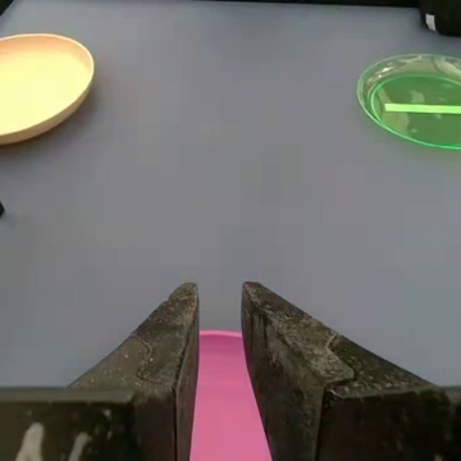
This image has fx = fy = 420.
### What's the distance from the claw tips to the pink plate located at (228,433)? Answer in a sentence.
The straight-line distance between the gripper tips and the pink plate located at (228,433) is 182 millimetres.

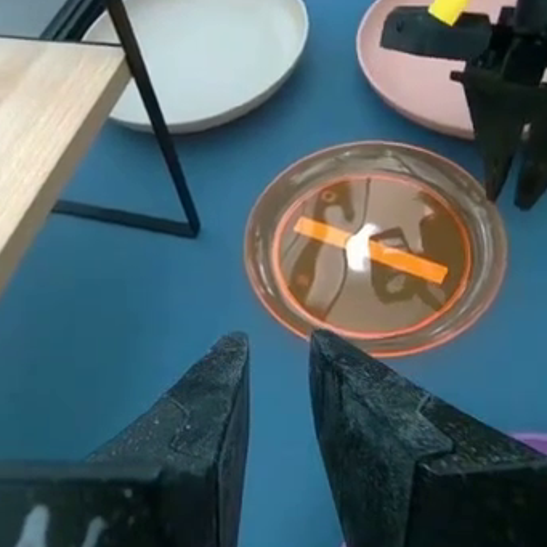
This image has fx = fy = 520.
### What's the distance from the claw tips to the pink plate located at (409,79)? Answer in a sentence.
The straight-line distance between the gripper tips and the pink plate located at (409,79) is 351 millimetres.

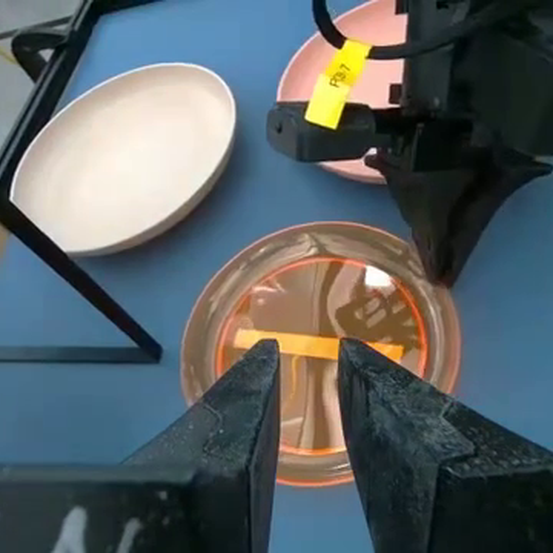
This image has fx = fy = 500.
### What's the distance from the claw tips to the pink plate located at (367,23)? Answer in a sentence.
The straight-line distance between the gripper tips and the pink plate located at (367,23) is 376 millimetres.

